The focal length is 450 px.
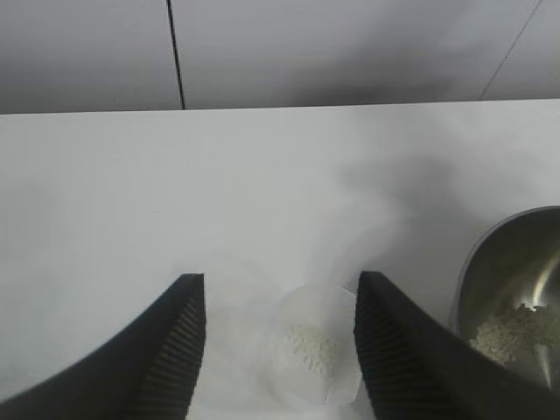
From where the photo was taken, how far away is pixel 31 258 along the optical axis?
0.36 metres

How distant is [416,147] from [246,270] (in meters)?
0.22

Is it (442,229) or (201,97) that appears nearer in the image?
(442,229)

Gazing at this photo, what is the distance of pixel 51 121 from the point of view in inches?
17.10

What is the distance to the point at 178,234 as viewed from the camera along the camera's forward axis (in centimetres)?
37.8

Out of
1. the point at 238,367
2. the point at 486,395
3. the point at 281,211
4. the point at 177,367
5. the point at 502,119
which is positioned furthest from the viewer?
the point at 502,119

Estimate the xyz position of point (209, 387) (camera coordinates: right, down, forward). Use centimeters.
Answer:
(-5.2, 12.9, 31.1)

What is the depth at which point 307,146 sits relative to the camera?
44.5cm

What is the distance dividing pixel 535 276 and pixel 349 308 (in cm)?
14.5

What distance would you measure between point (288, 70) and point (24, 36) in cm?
27.1

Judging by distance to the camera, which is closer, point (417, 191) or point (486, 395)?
point (486, 395)

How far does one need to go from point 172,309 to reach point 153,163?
1.110 ft

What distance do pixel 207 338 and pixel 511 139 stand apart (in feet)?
1.20

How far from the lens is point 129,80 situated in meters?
0.51

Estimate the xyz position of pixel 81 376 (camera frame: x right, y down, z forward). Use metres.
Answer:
(-0.033, 0.029, 0.073)

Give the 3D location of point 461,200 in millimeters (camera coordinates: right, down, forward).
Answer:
(165, 2, 425)

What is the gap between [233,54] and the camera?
49.5cm

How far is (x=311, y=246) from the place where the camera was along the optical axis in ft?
1.26

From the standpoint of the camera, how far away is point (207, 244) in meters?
0.38

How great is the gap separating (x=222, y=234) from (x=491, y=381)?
322mm

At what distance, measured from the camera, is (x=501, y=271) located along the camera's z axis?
1.111 feet

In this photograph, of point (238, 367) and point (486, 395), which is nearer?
point (486, 395)

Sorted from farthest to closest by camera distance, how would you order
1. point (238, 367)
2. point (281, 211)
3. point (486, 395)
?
1. point (281, 211)
2. point (238, 367)
3. point (486, 395)
